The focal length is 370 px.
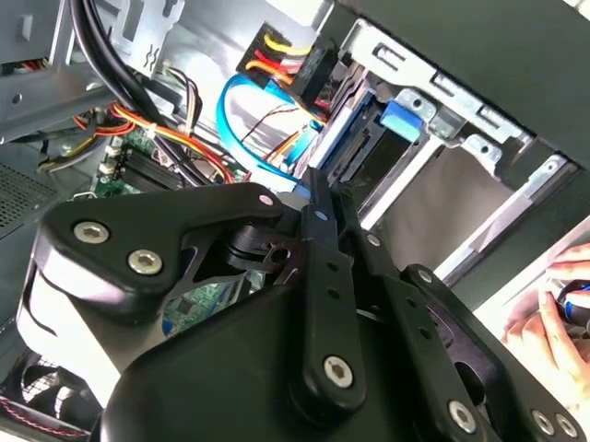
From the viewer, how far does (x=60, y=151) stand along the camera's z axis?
0.343 m

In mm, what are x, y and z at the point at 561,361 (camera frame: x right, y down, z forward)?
(256, 137, 346)

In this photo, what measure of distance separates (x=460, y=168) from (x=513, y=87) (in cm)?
12.4

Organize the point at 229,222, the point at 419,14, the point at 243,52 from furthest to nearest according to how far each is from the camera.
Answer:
the point at 243,52, the point at 419,14, the point at 229,222

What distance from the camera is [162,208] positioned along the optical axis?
88mm

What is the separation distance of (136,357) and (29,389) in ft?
1.124

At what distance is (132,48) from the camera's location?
244 millimetres

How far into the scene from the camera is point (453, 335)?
10.3cm

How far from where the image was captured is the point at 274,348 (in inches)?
2.83

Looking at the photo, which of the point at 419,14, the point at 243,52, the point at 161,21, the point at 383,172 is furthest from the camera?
the point at 243,52

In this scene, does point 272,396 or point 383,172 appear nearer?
point 272,396

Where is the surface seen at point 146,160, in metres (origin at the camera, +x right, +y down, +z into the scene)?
(-0.132, -0.052, 0.325)

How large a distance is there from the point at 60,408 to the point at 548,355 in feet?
1.491

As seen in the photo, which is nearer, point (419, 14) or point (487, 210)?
point (419, 14)

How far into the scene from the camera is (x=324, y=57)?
126 millimetres

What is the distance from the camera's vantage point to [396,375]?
77 millimetres

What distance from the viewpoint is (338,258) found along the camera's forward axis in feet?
0.319

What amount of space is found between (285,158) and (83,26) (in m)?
0.137

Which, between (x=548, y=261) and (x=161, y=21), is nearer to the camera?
(x=161, y=21)

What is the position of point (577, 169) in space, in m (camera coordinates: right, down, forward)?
(0.109, -0.019, 0.139)

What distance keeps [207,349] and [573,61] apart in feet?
0.475

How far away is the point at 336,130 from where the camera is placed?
0.168 meters
